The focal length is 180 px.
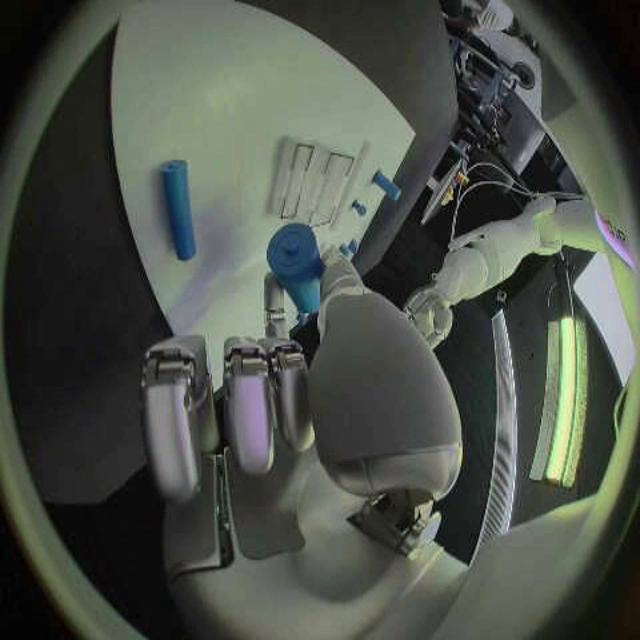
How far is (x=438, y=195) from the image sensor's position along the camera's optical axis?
1141 mm

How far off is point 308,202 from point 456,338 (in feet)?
6.147

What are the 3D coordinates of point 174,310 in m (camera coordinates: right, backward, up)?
(-0.123, -0.126, 0.007)

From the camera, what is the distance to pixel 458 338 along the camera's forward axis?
142.3 cm

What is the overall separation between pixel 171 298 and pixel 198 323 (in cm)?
4.7

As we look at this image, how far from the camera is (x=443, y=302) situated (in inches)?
13.05

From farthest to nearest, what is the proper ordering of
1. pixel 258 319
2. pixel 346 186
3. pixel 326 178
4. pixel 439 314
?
pixel 439 314 → pixel 258 319 → pixel 346 186 → pixel 326 178

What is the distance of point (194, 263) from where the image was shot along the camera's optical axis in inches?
4.67

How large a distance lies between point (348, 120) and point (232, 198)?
12.5cm

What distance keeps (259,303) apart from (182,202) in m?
0.166

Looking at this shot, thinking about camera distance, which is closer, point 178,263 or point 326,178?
point 178,263

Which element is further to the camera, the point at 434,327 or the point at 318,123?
the point at 434,327

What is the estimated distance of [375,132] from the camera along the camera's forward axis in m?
0.163

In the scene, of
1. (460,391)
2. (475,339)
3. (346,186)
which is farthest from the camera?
(475,339)

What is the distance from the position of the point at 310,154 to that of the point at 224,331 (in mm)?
185

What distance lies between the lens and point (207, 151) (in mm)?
75

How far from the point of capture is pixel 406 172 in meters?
0.314

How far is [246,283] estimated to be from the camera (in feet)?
0.612

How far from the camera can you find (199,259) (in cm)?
12.1

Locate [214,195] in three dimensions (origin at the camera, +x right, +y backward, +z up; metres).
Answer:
(-0.069, -0.098, 0.067)

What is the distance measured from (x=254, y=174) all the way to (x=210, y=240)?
0.172 feet

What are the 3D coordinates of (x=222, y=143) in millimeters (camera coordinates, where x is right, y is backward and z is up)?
(-57, -79, 85)

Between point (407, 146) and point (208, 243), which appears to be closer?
point (208, 243)
